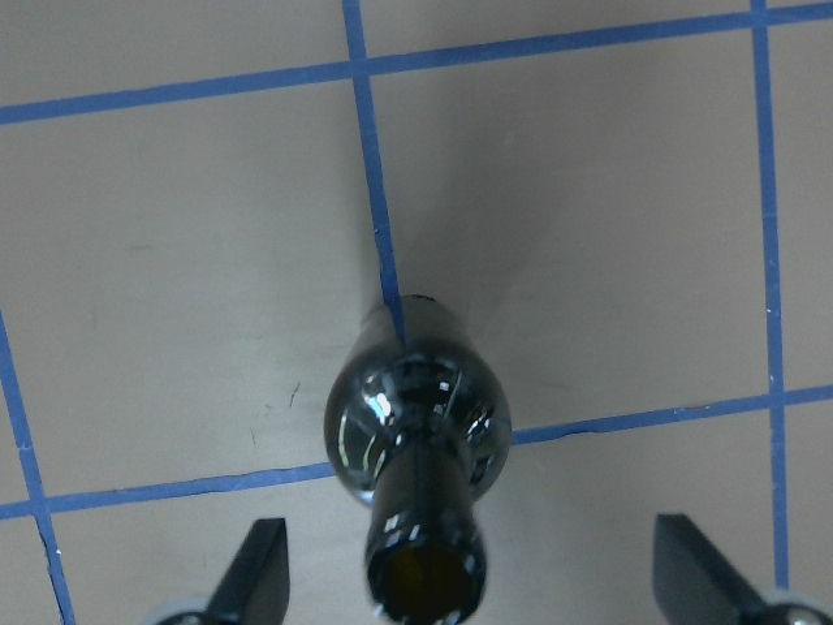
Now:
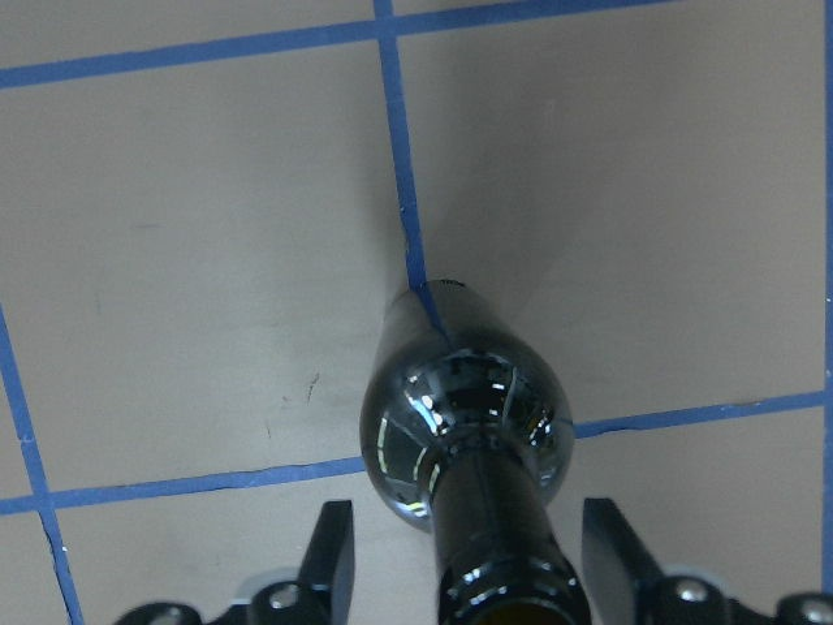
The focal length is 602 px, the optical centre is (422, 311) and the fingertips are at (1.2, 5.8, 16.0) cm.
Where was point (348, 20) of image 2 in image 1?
[325, 61]
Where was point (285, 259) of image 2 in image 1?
[269, 277]
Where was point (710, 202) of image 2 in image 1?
[658, 222]
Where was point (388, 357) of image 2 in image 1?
[350, 361]
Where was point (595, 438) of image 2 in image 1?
[557, 440]
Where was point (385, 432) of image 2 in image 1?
[345, 428]
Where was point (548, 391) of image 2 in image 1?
[489, 391]
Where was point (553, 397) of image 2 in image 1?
[493, 397]
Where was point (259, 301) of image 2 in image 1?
[244, 316]
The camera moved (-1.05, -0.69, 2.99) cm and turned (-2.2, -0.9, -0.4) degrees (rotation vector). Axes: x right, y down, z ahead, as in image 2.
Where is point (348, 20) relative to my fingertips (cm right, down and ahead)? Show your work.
In image 1: (325, 61)
Lens distortion: small, but the point shifts too little to triangulate reliably
Estimated depth ≈ 31.4 cm
Right of the camera = (x − centre x) × depth / focal length = (348 − 422) × 31.4 / 602 = -3.9 cm
Down from the camera = (y − centre y) × depth / focal length = (20 − 311) × 31.4 / 602 = -15.2 cm
Offset = (right, down, depth) − fingertips = (-3.9, -15.2, 31.4) − (1.2, 5.8, 16.0) = (-5.1, -21.0, 15.4) cm
Between the fingers? no
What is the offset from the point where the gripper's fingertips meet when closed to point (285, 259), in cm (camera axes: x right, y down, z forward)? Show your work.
In image 1: (269, 277)
Lens distortion: small
With the camera's turn undone = (269, 277) rotated by (2.2, 0.9, 0.4) degrees = (279, 253)
Disparity in x = 279 − 285 = -6 px, too small to triangulate
Estimated depth ≈ 33.8 cm
Right of the camera = (x − centre x) × depth / focal length = (285 − 422) × 33.8 / 602 = -7.7 cm
Down from the camera = (y − centre y) × depth / focal length = (259 − 311) × 33.8 / 602 = -2.9 cm
Offset = (right, down, depth) − fingertips = (-7.7, -2.9, 33.8) − (1.2, 5.8, 16.0) = (-8.9, -8.7, 17.8) cm
Between the fingers? no
